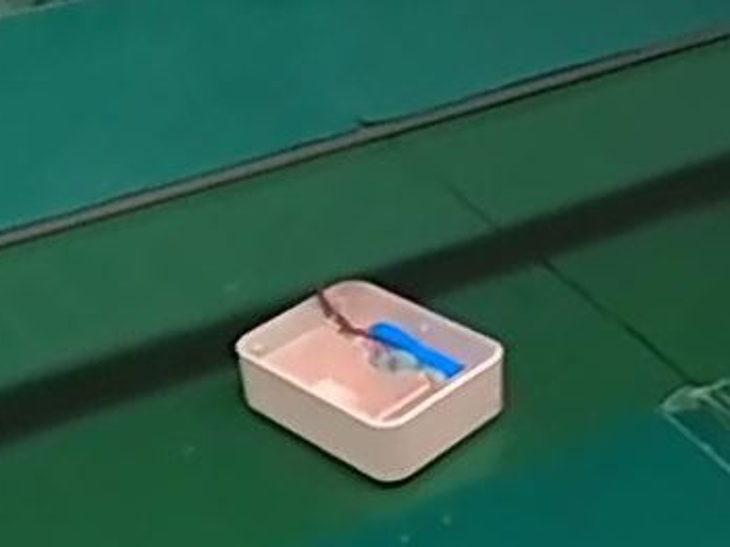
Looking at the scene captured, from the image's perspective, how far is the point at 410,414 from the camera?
27.39 inches

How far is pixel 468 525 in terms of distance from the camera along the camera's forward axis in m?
0.646

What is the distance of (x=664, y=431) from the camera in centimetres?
69.8

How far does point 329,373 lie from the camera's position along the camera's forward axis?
75.7cm

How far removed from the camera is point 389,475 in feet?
2.270

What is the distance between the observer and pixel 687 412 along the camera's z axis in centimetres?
70.6

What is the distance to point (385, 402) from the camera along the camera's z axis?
28.61 inches

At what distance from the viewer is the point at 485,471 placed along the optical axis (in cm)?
68.9

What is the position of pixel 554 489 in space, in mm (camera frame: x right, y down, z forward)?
(97, 111, 671)

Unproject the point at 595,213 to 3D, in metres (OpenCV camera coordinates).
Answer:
(0.162, -0.042, 0.936)

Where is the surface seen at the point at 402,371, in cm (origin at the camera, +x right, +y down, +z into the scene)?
(2.0, 5.3, 71.5)

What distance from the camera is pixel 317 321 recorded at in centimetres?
76.2
